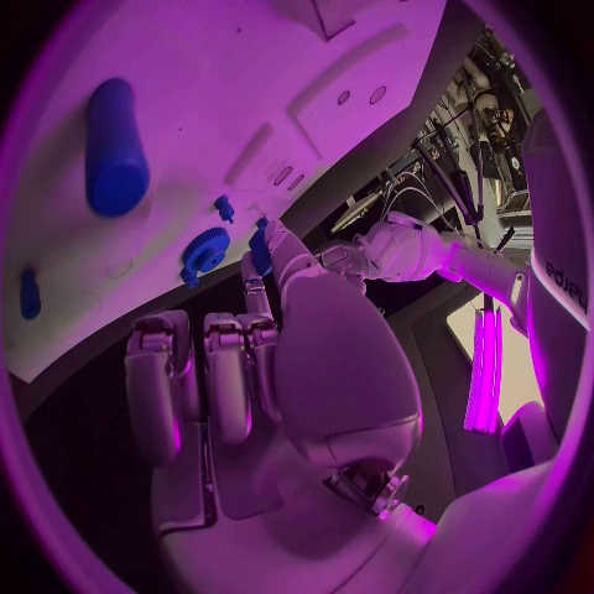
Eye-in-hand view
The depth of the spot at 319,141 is 5 in.
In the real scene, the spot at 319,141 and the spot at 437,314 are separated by 114 in, point to point.
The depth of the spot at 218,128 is 3 in.
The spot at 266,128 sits 4 in from the camera.
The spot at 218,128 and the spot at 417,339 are 105 in apart.
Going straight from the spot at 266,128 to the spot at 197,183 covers 2 in.
